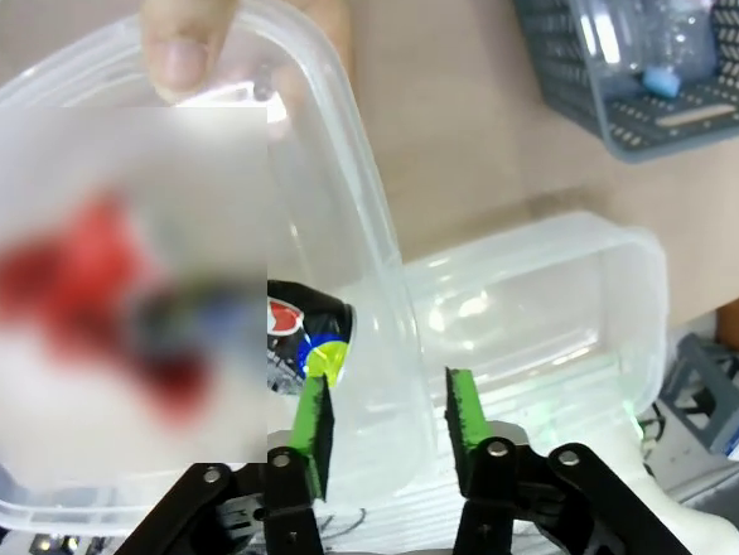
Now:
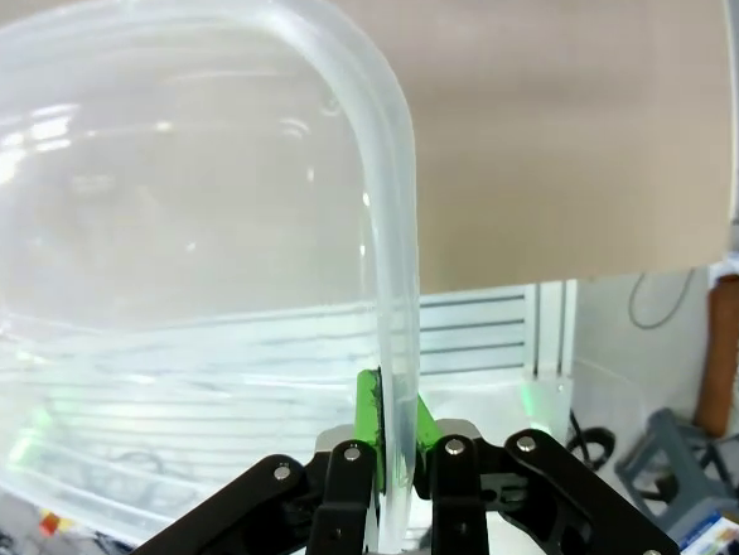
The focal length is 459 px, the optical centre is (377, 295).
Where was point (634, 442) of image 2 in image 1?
[669, 367]
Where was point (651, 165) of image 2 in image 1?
[709, 256]
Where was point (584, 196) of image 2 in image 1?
[672, 285]
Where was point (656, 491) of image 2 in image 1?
[695, 405]
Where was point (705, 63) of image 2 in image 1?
out of view
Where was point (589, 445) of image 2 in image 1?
hidden
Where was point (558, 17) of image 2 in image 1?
[662, 183]
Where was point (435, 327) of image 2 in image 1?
hidden
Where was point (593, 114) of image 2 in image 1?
[679, 237]
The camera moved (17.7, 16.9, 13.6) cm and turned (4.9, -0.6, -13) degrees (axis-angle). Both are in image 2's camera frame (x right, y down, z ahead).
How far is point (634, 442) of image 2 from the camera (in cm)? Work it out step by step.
Same point in image 1: (669, 367)
Lens distortion: too large to triangulate
Depth by eye ≈ 146.7 cm
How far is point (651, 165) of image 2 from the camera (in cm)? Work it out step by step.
Same point in image 1: (709, 256)
Lens distortion: too large to triangulate
Depth by eye ≈ 27.8 cm
